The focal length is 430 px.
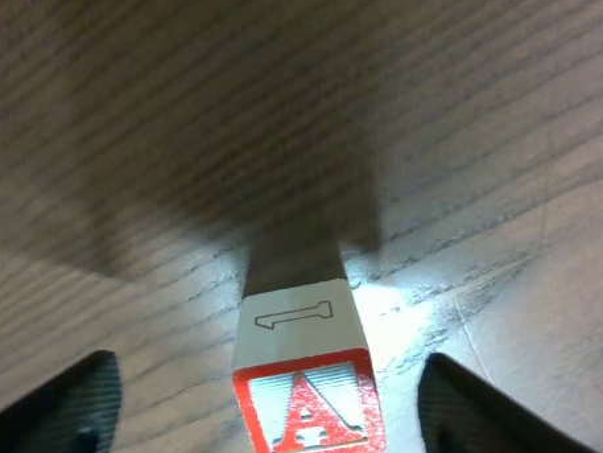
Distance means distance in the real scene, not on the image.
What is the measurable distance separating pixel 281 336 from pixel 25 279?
7.3 centimetres

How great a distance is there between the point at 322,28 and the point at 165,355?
0.317 ft

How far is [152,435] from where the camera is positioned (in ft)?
0.437

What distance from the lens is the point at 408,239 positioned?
113mm

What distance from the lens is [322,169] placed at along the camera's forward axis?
0.345ft

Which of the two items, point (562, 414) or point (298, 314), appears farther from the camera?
point (562, 414)

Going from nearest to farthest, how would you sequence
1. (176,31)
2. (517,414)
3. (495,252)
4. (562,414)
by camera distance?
(517,414)
(176,31)
(495,252)
(562,414)

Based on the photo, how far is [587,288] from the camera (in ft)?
0.397

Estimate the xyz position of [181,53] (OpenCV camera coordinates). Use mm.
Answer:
(-27, -39, 94)

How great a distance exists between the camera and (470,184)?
109 mm

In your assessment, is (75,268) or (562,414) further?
(562,414)

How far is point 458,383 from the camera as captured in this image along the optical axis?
80 millimetres

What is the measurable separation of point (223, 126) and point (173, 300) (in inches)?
1.96

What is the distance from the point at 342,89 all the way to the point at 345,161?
0.017 metres

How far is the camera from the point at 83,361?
0.269 feet

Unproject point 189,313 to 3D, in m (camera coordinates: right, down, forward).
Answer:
(-0.031, 0.024, 0.118)

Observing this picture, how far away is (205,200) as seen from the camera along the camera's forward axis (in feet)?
0.349

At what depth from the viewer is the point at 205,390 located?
12.8cm

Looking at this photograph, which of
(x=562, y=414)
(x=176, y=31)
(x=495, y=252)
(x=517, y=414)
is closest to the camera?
(x=517, y=414)

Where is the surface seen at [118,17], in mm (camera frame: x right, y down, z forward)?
(-40, -46, 90)

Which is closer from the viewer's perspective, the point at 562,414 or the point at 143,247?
the point at 143,247

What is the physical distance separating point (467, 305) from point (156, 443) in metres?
0.105

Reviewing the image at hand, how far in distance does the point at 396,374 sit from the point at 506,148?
0.227 feet
